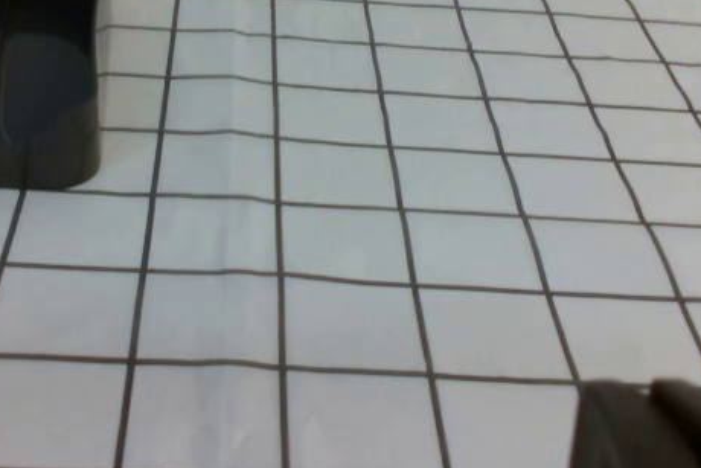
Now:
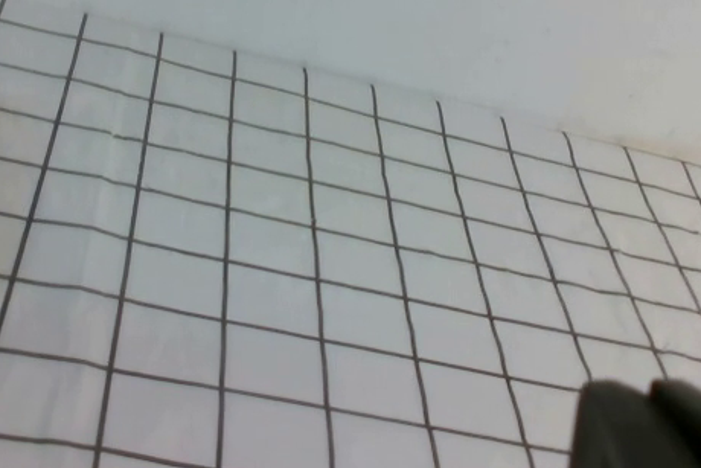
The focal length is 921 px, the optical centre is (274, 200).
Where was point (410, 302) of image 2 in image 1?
[596, 108]
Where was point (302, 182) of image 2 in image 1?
[449, 10]
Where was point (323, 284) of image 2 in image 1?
[493, 101]
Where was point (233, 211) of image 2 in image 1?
[379, 45]
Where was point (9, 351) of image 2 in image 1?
[171, 195]
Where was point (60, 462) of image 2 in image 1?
[244, 290]
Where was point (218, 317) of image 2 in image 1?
[384, 146]
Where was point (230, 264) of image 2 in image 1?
[386, 94]
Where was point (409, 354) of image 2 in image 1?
[605, 156]
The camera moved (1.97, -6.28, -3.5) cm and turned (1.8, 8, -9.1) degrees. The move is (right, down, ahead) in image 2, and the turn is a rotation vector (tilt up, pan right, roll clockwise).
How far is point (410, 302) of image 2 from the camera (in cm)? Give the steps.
In image 1: (596, 108)
Lens distortion: small
With the camera's turn undone = (596, 108) rotated by (-1.8, -8, 9.1) degrees = (465, 180)
Shift in y = 180 - 302 = -122 px
Pixels from centre = 180 - 200 = -20 px
Depth = (focal length * move down - pixels from centre * move ahead) / shift = (921 * (-6.28) - (-20) * (-3.5)) / (-122) = (-5783.88 - 70) / (-122) = -5853.88 / (-122) = 48.0 cm
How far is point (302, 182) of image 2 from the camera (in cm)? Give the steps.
In image 1: (449, 10)
Lens distortion: small
With the camera's turn undone = (449, 10) rotated by (-1.8, -8, 9.1) degrees = (343, 62)
Shift in y = 62 - 182 = -120 px
Pixels from centre = 62 - 200 = -138 px
Depth = (focal length * move down - pixels from centre * move ahead) / shift = (921 * (-6.28) - (-138) * (-3.5)) / (-120) = (-5783.88 - 483) / (-120) = -6266.88 / (-120) = 52.2 cm
